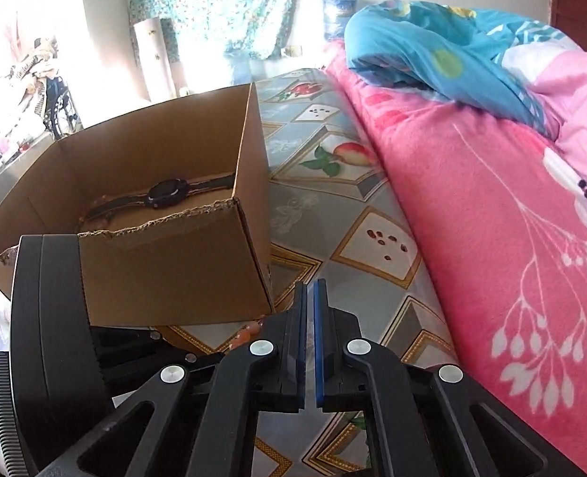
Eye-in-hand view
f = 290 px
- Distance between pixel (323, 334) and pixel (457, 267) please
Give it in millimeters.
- They're about 173 mm apart.
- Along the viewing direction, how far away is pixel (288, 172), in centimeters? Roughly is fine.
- Estimated at 35 cm.
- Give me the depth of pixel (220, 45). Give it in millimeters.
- It's 1757 mm away.
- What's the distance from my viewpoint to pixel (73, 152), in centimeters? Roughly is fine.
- Around 32 cm.
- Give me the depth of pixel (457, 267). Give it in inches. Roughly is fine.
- 8 in, roughly.
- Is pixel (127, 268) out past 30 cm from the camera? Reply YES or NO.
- NO
